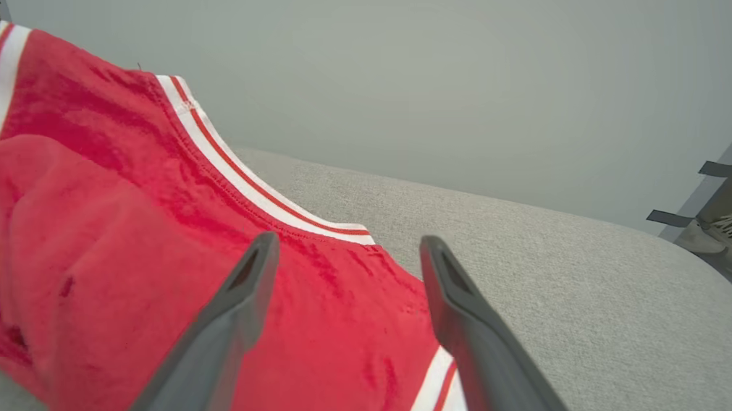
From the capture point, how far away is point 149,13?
1.739 ft

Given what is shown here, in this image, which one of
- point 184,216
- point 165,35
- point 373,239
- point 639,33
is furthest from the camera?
point 165,35

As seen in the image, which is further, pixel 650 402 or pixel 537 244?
pixel 537 244

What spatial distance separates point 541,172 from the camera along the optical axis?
57.9 cm

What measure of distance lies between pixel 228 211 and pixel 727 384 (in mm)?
337

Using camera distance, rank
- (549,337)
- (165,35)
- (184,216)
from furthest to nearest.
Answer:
(165,35), (549,337), (184,216)

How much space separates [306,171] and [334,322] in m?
0.211

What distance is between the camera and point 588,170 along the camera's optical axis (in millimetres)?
568

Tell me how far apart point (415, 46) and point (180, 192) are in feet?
1.341

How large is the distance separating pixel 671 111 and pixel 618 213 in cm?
17.1

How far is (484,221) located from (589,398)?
0.553 ft

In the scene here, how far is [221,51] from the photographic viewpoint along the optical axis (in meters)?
0.546

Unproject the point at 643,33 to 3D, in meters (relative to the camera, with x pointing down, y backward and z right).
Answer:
(-0.213, -0.459, 0.343)

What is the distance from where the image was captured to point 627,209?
59.5cm

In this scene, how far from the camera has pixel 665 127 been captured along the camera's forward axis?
0.518m

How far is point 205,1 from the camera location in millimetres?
510

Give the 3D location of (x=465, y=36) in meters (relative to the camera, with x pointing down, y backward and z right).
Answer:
(-0.226, -0.489, 0.132)

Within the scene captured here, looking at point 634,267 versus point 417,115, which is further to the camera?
point 417,115

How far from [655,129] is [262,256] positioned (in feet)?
2.027

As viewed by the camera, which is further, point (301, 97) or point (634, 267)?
point (301, 97)

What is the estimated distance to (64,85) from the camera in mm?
185

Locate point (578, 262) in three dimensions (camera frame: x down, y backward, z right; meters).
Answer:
(0.048, -0.313, 0.178)

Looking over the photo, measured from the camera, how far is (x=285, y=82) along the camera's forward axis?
55.9 cm
